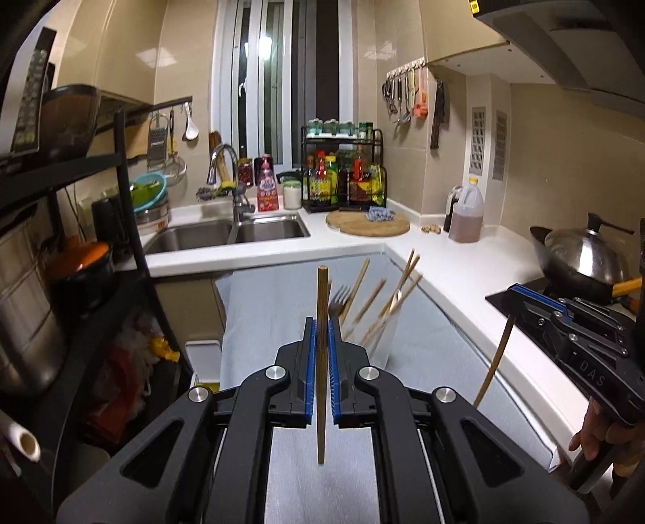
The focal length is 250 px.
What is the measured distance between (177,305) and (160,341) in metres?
0.16

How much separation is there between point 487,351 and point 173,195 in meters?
1.41

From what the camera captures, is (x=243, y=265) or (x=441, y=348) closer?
(x=441, y=348)

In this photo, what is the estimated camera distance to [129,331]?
2.157 ft

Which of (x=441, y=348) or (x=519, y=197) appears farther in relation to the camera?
(x=519, y=197)

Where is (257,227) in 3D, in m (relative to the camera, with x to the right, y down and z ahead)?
(-0.304, -0.161, 1.117)

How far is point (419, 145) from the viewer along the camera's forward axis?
878 millimetres

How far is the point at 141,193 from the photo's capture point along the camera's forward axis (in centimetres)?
83.6

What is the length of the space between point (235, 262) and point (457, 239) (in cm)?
79.9

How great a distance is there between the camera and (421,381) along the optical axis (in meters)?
0.39

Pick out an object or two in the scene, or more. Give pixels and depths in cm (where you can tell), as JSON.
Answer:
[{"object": "double sink", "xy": [226, 233]}, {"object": "clear cup", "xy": [383, 338]}, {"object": "round cutting board", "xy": [367, 224], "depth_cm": 95.2}, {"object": "wok", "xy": [581, 258]}, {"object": "white L-shaped counter", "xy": [443, 258], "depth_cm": 72.4}, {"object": "grey table", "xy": [274, 306], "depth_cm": 59.6}]

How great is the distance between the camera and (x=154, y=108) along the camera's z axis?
33.78 inches

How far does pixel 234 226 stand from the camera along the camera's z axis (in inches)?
42.12

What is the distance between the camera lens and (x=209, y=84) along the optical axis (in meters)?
0.91

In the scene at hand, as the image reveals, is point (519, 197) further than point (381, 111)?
No

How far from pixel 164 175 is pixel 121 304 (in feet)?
2.68

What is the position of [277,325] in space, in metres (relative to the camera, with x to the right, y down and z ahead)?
(-0.101, 0.140, 0.534)

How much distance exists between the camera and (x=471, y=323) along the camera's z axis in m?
0.45
